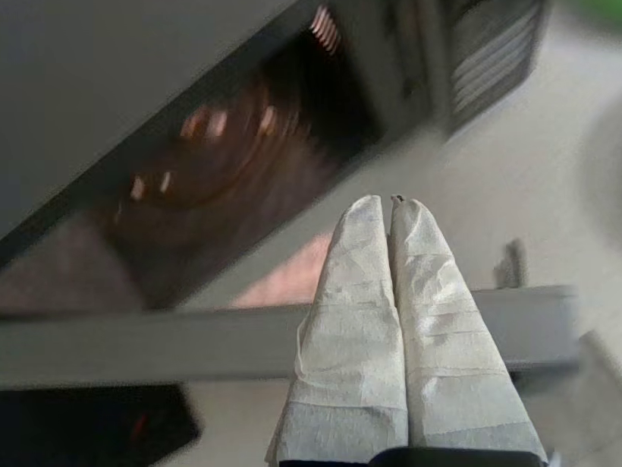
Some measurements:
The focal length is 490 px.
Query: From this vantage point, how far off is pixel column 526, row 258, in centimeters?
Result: 43.0 centimeters or so.
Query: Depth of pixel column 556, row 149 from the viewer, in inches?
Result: That's 17.0 inches.
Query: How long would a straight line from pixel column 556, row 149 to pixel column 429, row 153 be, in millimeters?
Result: About 114 millimeters, straight-line.
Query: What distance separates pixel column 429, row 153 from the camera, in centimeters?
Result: Roughly 46.7 centimeters from the viewpoint.
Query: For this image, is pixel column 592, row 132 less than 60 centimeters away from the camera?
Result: yes
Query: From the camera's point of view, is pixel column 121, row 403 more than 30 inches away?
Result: no
